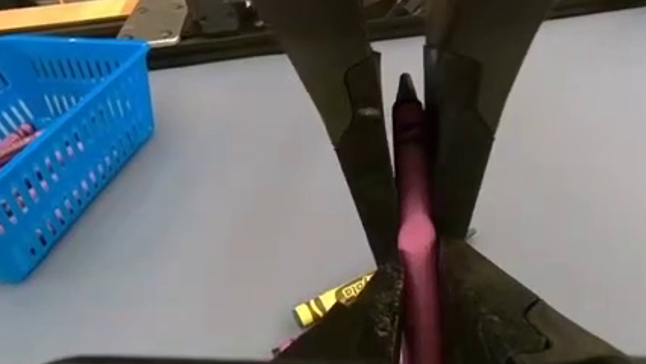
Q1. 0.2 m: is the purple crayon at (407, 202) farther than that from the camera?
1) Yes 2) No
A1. 2

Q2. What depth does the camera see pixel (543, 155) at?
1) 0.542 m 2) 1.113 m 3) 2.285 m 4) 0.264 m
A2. 4

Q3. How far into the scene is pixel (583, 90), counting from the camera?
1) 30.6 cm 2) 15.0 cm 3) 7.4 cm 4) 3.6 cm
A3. 1

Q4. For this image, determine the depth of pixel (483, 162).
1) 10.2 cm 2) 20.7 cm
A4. 1

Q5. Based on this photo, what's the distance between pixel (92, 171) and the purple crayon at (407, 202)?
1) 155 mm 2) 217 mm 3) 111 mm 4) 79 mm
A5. 2

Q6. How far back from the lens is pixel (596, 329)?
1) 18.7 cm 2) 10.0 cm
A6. 1

